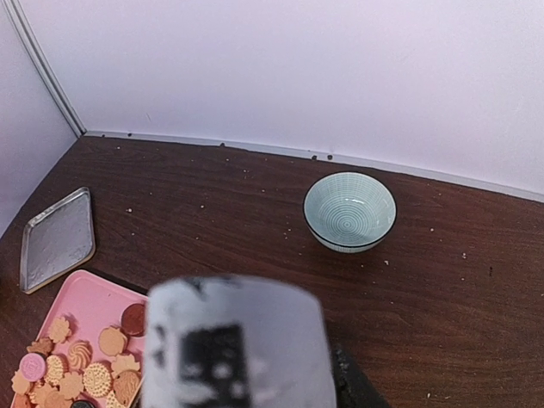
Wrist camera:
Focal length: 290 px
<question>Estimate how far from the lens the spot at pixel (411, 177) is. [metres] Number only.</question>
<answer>0.425</answer>
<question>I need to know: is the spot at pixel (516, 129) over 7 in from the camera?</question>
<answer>Yes.</answer>
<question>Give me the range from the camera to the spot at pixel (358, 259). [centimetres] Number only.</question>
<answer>35.5</answer>
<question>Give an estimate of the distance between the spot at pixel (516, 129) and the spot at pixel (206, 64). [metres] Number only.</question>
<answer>0.501</answer>
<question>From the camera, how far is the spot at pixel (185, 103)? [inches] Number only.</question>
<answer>20.4</answer>
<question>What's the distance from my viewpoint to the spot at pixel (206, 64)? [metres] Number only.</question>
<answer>0.434</answer>
